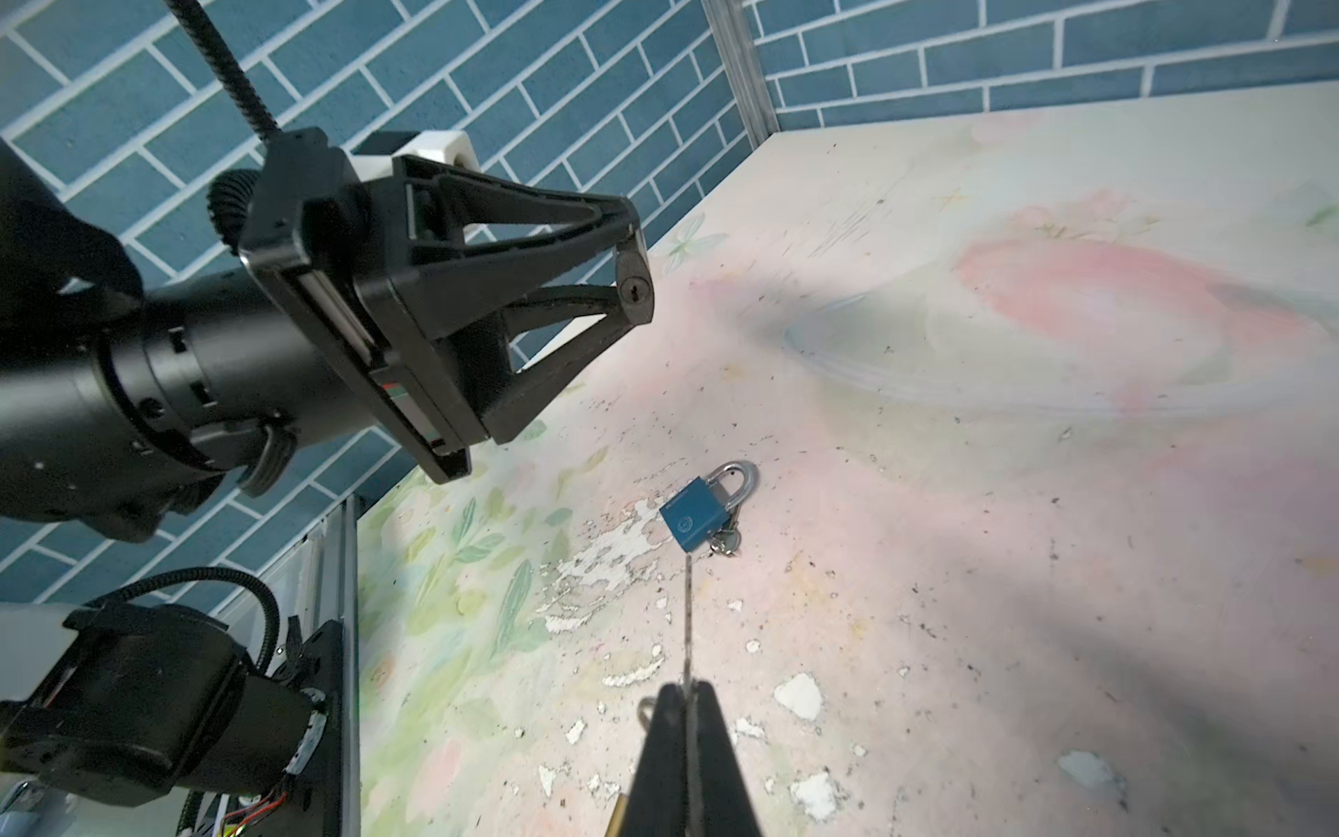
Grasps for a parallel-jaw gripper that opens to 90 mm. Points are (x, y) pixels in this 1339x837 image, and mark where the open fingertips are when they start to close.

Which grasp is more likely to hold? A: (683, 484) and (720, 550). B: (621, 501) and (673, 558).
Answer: A

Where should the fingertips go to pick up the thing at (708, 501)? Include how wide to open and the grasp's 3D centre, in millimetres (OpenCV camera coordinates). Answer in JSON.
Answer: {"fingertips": [[662, 535], [762, 469]], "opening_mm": 77, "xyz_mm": [20, 39, 305]}

